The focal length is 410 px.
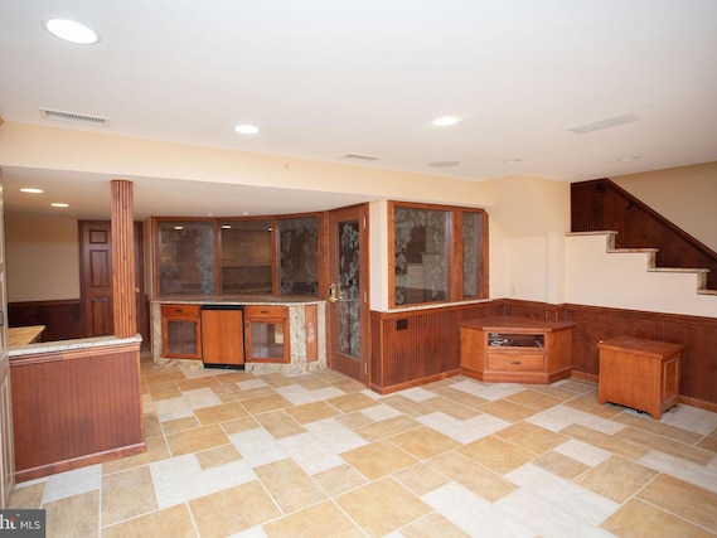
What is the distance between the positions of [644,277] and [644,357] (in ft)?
3.64

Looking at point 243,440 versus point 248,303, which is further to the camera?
point 248,303

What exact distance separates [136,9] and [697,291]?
16.8 ft

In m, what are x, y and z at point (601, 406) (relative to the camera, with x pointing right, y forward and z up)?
(2.45, 4.09, -1.38)

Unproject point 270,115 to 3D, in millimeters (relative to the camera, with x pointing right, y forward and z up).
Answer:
(-557, 2580, 971)

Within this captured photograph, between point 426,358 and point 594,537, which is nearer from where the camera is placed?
point 594,537

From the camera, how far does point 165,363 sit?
229 inches

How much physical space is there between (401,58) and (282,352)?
14.3 feet

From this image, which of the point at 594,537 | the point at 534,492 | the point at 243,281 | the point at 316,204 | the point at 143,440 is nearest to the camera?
the point at 594,537

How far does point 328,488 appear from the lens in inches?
108

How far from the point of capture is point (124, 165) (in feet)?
9.96

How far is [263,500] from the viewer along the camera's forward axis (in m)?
2.63

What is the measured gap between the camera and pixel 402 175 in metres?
4.45

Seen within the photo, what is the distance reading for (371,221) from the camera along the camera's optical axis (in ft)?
15.4

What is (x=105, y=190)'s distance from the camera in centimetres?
378

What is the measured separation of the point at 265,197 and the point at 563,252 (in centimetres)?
376

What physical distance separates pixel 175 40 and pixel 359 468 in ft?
9.32

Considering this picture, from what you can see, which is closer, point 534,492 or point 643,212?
point 534,492

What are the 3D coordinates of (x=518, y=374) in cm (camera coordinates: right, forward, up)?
(190, 484, -126)

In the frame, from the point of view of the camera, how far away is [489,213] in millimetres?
5459

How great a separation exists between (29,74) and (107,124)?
28.2 inches

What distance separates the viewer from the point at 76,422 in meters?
3.10

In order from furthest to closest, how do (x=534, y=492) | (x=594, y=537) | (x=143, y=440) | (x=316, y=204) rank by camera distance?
(x=316, y=204)
(x=143, y=440)
(x=534, y=492)
(x=594, y=537)
